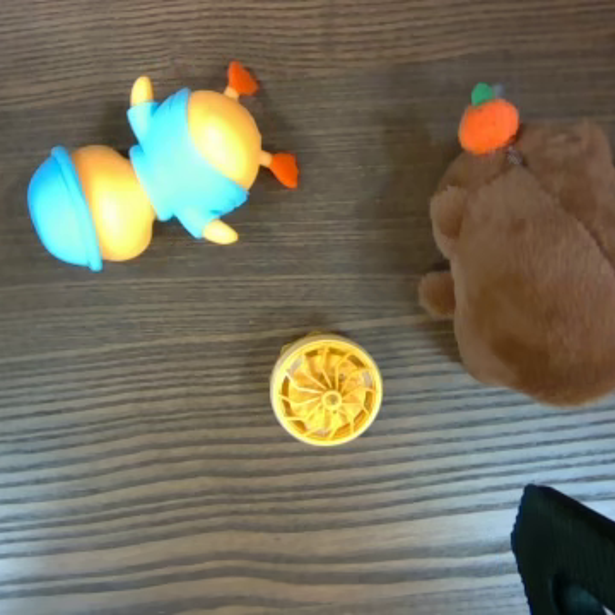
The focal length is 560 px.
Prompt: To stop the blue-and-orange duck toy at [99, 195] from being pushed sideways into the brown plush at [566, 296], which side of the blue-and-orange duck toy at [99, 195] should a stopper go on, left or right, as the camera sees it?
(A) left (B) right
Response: B

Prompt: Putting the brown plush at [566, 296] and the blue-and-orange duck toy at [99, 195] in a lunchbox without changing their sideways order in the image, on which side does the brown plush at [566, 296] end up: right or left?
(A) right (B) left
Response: A

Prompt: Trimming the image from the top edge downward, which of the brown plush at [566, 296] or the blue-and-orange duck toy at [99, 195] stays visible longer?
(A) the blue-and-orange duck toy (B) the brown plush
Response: B

